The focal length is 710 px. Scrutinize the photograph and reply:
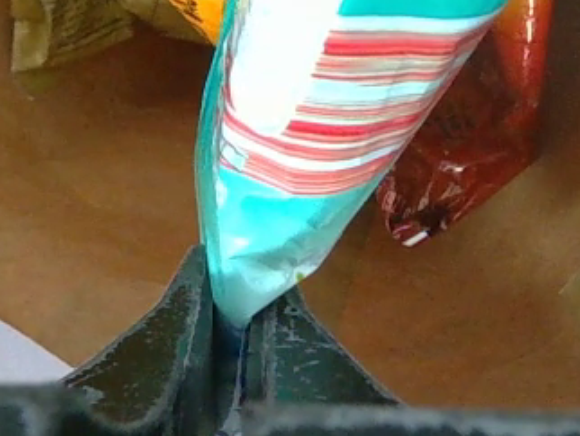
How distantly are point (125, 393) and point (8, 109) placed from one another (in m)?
0.232

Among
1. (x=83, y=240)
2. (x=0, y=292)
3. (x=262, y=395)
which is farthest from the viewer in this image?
(x=83, y=240)

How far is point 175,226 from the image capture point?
0.844ft

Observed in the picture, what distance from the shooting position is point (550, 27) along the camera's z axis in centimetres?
20.3

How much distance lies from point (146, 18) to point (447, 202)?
16.4 cm

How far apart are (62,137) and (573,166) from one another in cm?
20.0

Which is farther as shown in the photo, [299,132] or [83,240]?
[83,240]

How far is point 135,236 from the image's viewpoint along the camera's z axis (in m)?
0.244

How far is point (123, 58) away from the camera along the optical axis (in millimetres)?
332

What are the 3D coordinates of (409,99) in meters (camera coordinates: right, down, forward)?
(0.015, -0.015, 0.089)

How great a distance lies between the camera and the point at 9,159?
0.262m

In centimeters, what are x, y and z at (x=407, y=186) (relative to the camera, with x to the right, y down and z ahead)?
(4.1, -1.1, 24.6)

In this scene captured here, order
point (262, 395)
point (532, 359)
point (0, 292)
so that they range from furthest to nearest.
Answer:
point (0, 292), point (532, 359), point (262, 395)

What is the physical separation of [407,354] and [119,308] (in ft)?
0.281

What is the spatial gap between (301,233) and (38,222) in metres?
0.159

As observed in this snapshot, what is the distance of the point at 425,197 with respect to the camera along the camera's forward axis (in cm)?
24.4

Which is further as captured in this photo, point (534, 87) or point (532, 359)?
point (534, 87)

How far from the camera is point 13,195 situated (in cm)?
24.4

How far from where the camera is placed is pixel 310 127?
0.291 ft

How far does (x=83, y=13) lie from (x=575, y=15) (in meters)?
0.204

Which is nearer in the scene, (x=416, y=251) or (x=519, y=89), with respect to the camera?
(x=519, y=89)

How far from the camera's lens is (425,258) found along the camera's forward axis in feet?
0.792

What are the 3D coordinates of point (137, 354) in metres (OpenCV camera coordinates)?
(-0.020, 0.017, 0.091)
